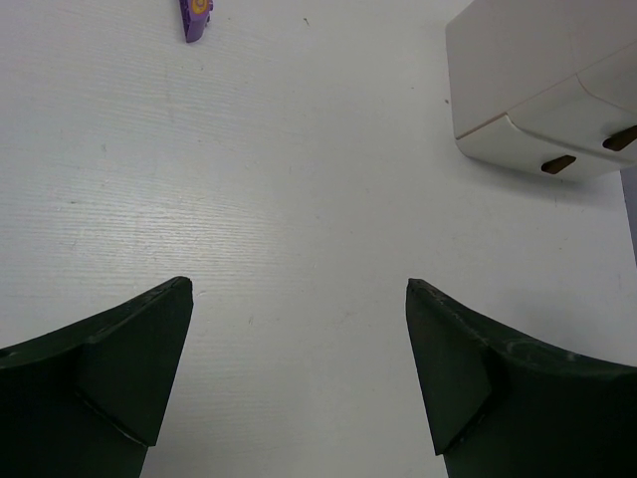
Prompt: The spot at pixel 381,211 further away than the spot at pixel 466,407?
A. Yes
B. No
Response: A. Yes

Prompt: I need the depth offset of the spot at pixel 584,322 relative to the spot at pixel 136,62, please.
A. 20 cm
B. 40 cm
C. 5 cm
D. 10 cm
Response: A. 20 cm

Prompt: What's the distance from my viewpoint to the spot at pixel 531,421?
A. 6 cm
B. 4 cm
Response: A. 6 cm

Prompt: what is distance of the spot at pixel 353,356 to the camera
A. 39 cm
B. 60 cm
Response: A. 39 cm

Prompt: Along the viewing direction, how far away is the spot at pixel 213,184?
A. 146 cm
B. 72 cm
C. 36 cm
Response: C. 36 cm

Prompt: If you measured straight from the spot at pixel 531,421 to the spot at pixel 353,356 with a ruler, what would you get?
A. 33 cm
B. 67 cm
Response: A. 33 cm

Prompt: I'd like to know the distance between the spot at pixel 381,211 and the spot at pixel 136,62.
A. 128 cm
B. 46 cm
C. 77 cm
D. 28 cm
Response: D. 28 cm

